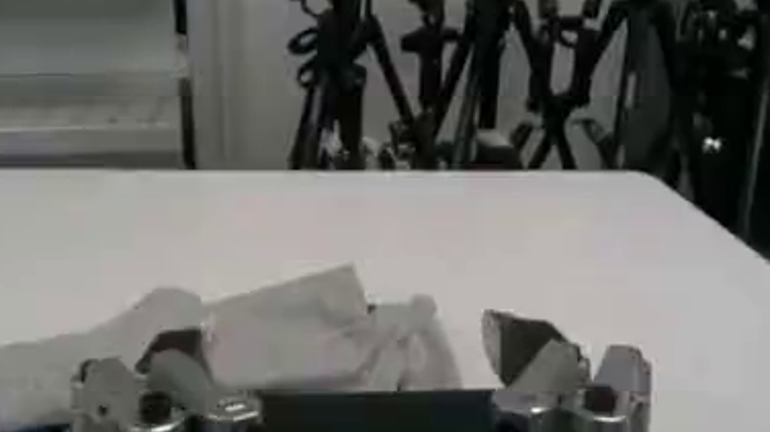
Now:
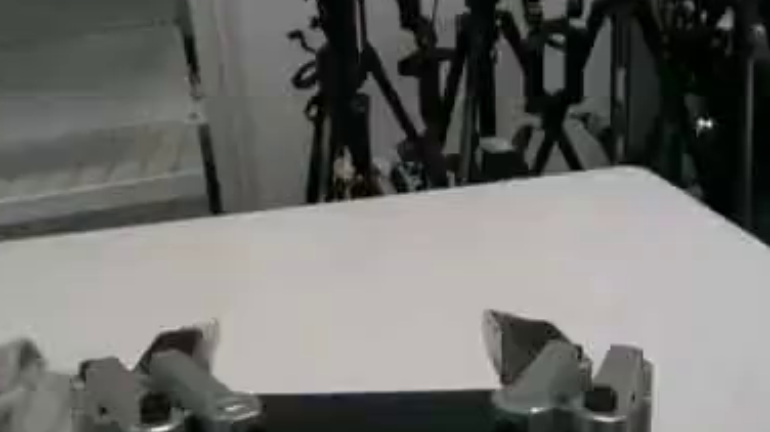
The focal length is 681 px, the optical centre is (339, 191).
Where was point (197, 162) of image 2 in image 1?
[175, 116]
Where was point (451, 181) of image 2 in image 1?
[444, 168]
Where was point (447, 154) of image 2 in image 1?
[441, 142]
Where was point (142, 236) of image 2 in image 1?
[97, 181]
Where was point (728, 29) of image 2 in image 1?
[748, 48]
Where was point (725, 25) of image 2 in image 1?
[747, 44]
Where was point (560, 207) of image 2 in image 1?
[562, 206]
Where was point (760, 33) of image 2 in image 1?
out of view
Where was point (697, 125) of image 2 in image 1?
[703, 144]
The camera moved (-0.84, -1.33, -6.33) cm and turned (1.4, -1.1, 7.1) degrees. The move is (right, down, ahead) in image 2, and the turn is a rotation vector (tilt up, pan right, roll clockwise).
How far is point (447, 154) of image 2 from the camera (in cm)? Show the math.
Same point in image 1: (441, 142)
Lens distortion: small
Corrected for the turn = (441, 142) rotated by (-1.4, 1.1, -7.1) degrees = (448, 145)
Parallax in y = 145 - 154 = -9 px, too small to triangulate
Depth by eye ≈ 126.8 cm
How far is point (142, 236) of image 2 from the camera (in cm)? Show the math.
Same point in image 1: (97, 181)
Lens distortion: small
Corrected for the turn = (97, 181) rotated by (-1.4, 1.1, -7.1) degrees = (113, 227)
Parallax in x = 113 - 142 = -29 px
Pixels from centre = 113 - 339 = -226 px
Depth = (focal length × move right - pixels from centre × move ahead) / parallax = (681 × (-0.84) - (-226) × (-6.33)) / (-29) = (-572.04 - 1430.58) / (-29) = -2002.62 / (-29) = 69.1 cm
